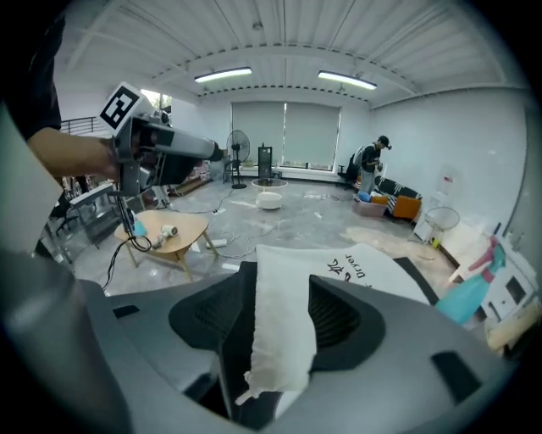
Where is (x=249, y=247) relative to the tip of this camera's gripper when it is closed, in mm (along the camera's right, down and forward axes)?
(-252, 316, 1270)

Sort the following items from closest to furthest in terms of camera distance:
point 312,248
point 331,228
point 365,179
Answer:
point 312,248 < point 331,228 < point 365,179

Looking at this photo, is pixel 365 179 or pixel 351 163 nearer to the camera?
pixel 365 179

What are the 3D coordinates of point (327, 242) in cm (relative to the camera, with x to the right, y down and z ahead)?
(65.9, 34.3, 146.4)

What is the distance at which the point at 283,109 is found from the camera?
328.9cm

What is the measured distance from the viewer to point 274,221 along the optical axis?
185.1cm

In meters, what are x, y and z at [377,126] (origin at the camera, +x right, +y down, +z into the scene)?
(3.049, -2.567, 2.672)

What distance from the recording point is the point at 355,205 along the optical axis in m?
2.214

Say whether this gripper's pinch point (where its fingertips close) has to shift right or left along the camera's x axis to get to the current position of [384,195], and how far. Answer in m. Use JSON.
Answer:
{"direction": "right", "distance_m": 2.295}

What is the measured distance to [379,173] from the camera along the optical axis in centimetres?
285.9

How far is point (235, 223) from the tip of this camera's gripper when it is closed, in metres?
1.768

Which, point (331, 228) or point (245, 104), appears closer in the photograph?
point (331, 228)

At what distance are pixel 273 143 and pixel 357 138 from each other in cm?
274.9

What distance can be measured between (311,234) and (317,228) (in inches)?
7.12

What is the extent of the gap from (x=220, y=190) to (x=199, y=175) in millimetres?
1282

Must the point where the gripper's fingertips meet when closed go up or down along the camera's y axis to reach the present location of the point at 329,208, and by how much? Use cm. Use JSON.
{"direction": "up", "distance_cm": 17.6}

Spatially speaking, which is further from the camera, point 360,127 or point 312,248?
point 360,127

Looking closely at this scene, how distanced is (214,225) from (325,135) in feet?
13.385

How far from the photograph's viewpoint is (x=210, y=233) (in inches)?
61.60

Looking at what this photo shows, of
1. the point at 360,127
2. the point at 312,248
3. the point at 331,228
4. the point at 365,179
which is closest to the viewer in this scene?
the point at 312,248

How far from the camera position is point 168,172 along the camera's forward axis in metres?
0.158

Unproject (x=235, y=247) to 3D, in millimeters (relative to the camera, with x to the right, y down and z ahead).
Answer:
(-422, 363, 1373)

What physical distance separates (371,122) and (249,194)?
4345 mm

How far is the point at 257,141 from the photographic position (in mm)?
3823

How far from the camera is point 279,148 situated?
3.870m

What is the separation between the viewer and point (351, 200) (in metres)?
2.729

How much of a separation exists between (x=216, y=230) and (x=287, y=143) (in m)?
3.513
